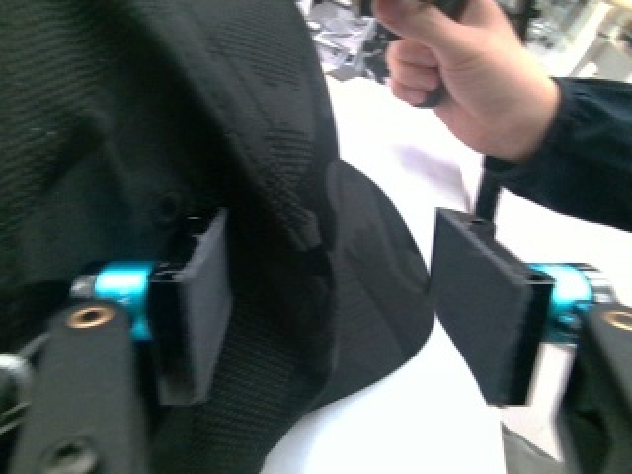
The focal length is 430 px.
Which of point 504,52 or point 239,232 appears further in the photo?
point 504,52

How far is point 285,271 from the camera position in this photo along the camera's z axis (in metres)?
0.123

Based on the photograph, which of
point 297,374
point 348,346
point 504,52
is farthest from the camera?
point 504,52

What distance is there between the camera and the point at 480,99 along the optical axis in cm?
26.6

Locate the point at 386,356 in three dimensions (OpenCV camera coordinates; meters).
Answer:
(0.032, 0.055, 0.198)

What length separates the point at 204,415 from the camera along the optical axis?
0.113 metres

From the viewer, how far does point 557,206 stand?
1.019 ft

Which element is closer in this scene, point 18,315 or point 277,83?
point 18,315

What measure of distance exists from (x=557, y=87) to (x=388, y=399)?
0.729 feet

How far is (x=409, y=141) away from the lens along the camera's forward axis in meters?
0.391

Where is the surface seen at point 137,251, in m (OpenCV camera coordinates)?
(-0.038, 0.003, 0.090)

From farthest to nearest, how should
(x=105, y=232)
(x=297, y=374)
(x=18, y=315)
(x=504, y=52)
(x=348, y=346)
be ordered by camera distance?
(x=504, y=52) → (x=348, y=346) → (x=297, y=374) → (x=105, y=232) → (x=18, y=315)

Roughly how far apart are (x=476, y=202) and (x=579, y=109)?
98mm

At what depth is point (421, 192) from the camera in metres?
0.329

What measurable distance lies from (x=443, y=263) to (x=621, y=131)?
24.0 cm

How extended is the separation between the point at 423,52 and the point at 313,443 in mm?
226

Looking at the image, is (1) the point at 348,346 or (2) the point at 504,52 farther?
(2) the point at 504,52

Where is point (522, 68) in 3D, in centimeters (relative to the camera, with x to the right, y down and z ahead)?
(12.2, -10.0, 26.0)

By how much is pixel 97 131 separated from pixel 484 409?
0.650ft

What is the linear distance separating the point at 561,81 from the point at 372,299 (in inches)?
7.73

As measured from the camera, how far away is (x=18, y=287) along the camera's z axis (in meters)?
0.078

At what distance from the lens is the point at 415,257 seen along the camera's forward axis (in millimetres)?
246

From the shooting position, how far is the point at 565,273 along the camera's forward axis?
0.273ft
